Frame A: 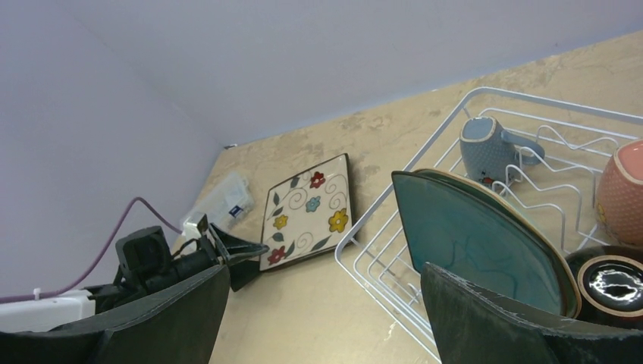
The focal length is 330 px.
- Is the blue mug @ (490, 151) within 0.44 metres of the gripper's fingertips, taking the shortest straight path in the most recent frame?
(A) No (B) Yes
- B
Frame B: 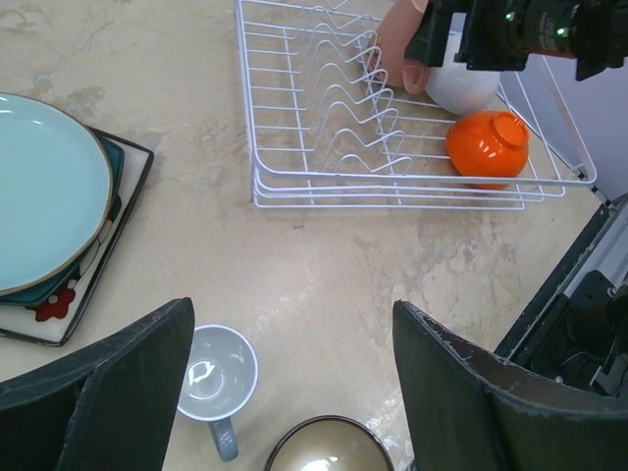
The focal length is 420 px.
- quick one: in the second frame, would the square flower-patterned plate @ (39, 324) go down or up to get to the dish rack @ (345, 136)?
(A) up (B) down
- A
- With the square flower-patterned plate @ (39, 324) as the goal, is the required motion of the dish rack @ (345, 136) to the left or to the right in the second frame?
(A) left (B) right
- A
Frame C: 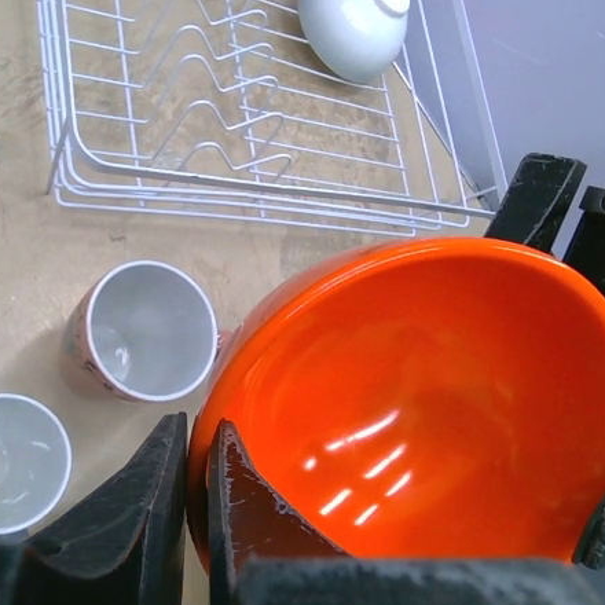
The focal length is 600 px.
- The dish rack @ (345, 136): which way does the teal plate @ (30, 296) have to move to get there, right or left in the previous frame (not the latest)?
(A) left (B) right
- B
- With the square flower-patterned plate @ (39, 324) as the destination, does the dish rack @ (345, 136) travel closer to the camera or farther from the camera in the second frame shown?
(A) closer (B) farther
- A
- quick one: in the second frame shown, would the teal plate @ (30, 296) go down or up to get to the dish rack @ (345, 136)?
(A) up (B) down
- A
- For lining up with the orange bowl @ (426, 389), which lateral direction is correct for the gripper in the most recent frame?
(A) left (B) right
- B
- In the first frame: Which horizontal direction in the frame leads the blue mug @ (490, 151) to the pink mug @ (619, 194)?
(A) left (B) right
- B
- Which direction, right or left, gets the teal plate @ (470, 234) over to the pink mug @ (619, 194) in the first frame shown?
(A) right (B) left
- A
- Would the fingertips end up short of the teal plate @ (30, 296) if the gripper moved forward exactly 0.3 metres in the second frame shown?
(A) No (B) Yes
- A
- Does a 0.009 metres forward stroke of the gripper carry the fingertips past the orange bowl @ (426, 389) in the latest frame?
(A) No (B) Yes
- A
